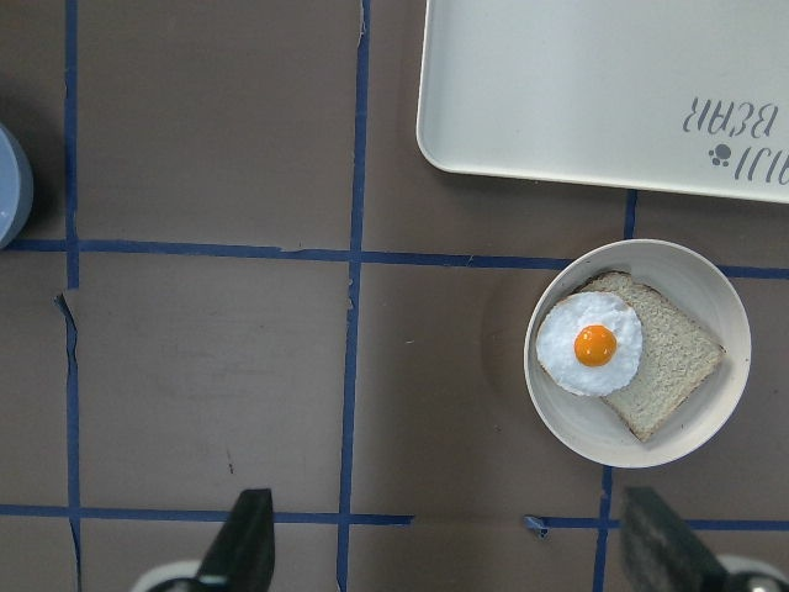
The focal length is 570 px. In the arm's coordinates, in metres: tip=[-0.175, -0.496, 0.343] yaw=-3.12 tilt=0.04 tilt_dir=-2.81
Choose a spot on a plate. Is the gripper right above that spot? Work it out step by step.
Plate: pixel (715, 297)
Where the gripper would land: (396, 326)
Offset right in the image ~ 0.279 m
Offset up in the image ~ 0.023 m
Image right, in the arm's axes = (cos(yaw), sin(yaw)) = (cos(-3.12), sin(-3.12)) = (-1.000, -0.022)
Image up, in the arm's axes = (-sin(yaw), cos(yaw)) = (0.022, -1.000)
Move = offset right * image right + offset up * image up = 0.279 * (-1.000, -0.022) + 0.023 * (0.022, -1.000) = (-0.278, -0.029) m
Target = tip + move = (-0.175, -0.496) + (-0.278, -0.029) = (-0.453, -0.525) m
Distance to move = sqrt((-0.278)**2 + (-0.029)**2) = 0.280 m
Lined up (within 0.02 m)? 0.280 >= 0.02, so no
